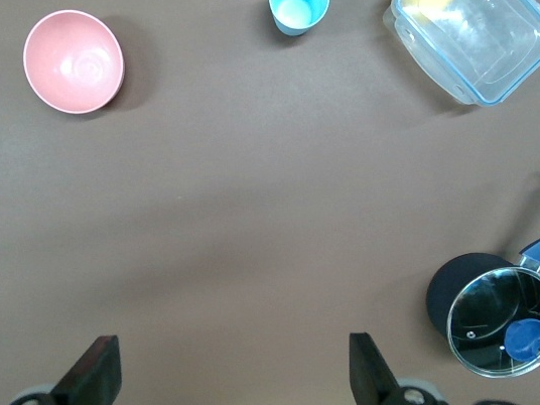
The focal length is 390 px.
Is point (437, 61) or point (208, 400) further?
point (208, 400)

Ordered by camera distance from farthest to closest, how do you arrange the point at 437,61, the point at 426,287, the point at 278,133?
the point at 426,287
the point at 278,133
the point at 437,61

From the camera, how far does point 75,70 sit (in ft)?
1.83

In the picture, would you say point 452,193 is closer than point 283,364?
Yes

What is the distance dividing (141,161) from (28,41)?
0.22 metres

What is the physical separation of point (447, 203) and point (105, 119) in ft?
1.79

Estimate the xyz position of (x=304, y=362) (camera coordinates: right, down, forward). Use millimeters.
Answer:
(59, 271, 664)

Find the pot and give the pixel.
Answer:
(502, 319)

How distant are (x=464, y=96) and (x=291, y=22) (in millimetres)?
264

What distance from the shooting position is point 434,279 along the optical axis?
635 millimetres

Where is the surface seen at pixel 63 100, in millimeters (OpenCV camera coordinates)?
(-296, -147, 548)

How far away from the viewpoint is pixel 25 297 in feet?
2.06

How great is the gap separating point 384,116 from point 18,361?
2.371ft

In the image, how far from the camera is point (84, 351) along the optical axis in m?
0.65

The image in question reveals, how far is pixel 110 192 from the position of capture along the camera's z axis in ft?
1.98

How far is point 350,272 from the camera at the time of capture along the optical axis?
25.07 inches

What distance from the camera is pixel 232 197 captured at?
0.61m

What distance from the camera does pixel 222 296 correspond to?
2.094 feet
